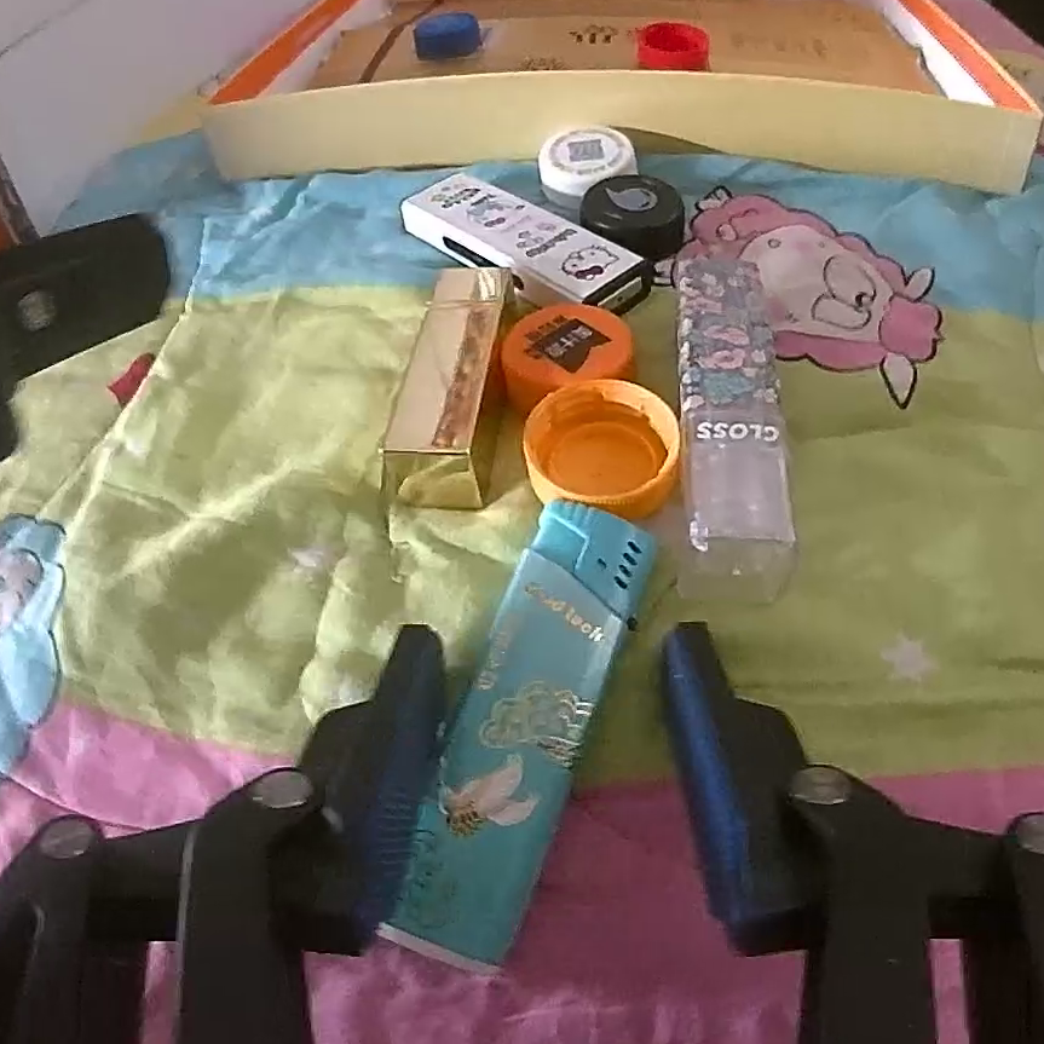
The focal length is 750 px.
- When the gold box at column 451, row 384 is moved to the shallow cardboard tray at column 734, row 114, does it go right or left in the photo?
- right
- is the orange open cap at column 601, row 461 farther from the camera than the shallow cardboard tray at column 734, row 114 or closer? one word please
- closer
- What should the robot do to move the shallow cardboard tray at column 734, row 114 to where the white sticker box at column 524, row 246 is? Give the distances along the camera's left/right, up/down and forward/back. I need it in inches.
- left 2.6 in / down 2.1 in / back 1.0 in
- To end up at the orange lid, should the shallow cardboard tray at column 734, row 114 be nudged left or right?
- left
